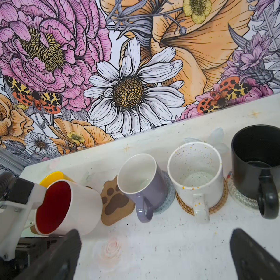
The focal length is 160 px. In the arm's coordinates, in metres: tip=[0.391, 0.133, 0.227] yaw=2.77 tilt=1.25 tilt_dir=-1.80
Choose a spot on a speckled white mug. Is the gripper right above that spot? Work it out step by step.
Speckled white mug: at (196, 174)
Going straight down, the gripper lands at: (206, 279)
Error right in the picture ≈ 0.019 m, after correcting for the viewing angle (in raw pixels, the point is left of the landing spot)
Error up in the picture ≈ 0.167 m
Picture right, in the arm's axes = (cos(yaw), sin(yaw)) = (cos(2.77), sin(2.77)) = (-0.932, 0.363)
Picture up, in the arm's axes = (-sin(yaw), cos(yaw)) = (-0.363, -0.932)
Move = error right × picture right + error up × picture up = 0.019 × (-0.932, 0.363) + 0.167 × (-0.363, -0.932) = (-0.078, -0.149) m
Goal = tip + move = (0.391, 0.133) + (-0.078, -0.149) = (0.313, -0.016) m
Distance to move = √((-0.078)² + (-0.149)²) = 0.168 m
Lined up (within 0.02 m)? 0.168 ≥ 0.02, so no
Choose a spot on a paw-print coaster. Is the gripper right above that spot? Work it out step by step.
Paw-print coaster: at (115, 201)
Going straight down, the gripper lands at: (206, 279)
Error right in the picture ≈ -0.192 m
Error up in the picture ≈ 0.154 m
Picture right, in the arm's axes = (cos(yaw), sin(yaw)) = (cos(2.77), sin(2.77)) = (-0.932, 0.363)
Picture up, in the arm's axes = (-sin(yaw), cos(yaw)) = (-0.363, -0.932)
Move = error right × picture right + error up × picture up = -0.192 × (-0.932, 0.363) + 0.154 × (-0.363, -0.932) = (0.123, -0.213) m
Goal = tip + move = (0.391, 0.133) + (0.123, -0.213) = (0.514, -0.080) m
Distance to move = √(0.123² + (-0.213)²) = 0.246 m
Lined up (within 0.02 m)? 0.246 ≥ 0.02, so no
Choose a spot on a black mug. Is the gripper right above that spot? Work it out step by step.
Black mug: at (263, 155)
Going straight down, the gripper lands at: (206, 279)
Error right in the picture ≈ 0.142 m
Error up in the picture ≈ 0.154 m
Picture right, in the arm's axes = (cos(yaw), sin(yaw)) = (cos(2.77), sin(2.77)) = (-0.932, 0.363)
Picture up, in the arm's axes = (-sin(yaw), cos(yaw)) = (-0.363, -0.932)
Move = error right × picture right + error up × picture up = 0.142 × (-0.932, 0.363) + 0.154 × (-0.363, -0.932) = (-0.188, -0.092) m
Goal = tip + move = (0.391, 0.133) + (-0.188, -0.092) = (0.203, 0.041) m
Distance to move = √((-0.188)² + (-0.092)²) = 0.209 m
Lined up (within 0.02 m)? 0.209 ≥ 0.02, so no
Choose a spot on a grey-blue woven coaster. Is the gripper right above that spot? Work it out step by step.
Grey-blue woven coaster: at (166, 200)
Going straight down, the gripper lands at: (206, 279)
Error right in the picture ≈ -0.057 m
Error up in the picture ≈ 0.132 m
Picture right, in the arm's axes = (cos(yaw), sin(yaw)) = (cos(2.77), sin(2.77)) = (-0.932, 0.363)
Picture up, in the arm's axes = (-sin(yaw), cos(yaw)) = (-0.363, -0.932)
Move = error right × picture right + error up × picture up = -0.057 × (-0.932, 0.363) + 0.132 × (-0.363, -0.932) = (0.005, -0.144) m
Goal = tip + move = (0.391, 0.133) + (0.005, -0.144) = (0.396, -0.011) m
Distance to move = √(0.005² + (-0.144)²) = 0.144 m
Lined up (within 0.02 m)? 0.144 ≥ 0.02, so no
